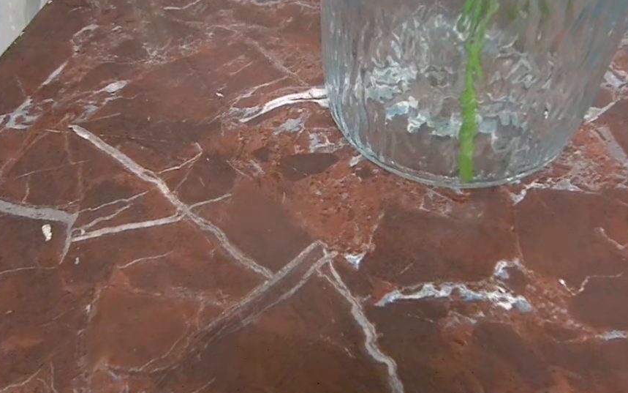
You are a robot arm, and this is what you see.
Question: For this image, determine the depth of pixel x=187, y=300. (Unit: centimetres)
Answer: Maybe 19.7 centimetres.

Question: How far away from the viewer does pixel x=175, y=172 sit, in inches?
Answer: About 9.2 inches.

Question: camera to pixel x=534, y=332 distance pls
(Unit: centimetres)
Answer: 18.4 centimetres from the camera.

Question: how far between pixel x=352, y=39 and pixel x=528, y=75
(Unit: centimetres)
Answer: Roughly 6.4 centimetres in a straight line.

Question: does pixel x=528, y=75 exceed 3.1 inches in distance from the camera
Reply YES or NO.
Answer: YES

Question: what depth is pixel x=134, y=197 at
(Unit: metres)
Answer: Its depth is about 0.226 metres.

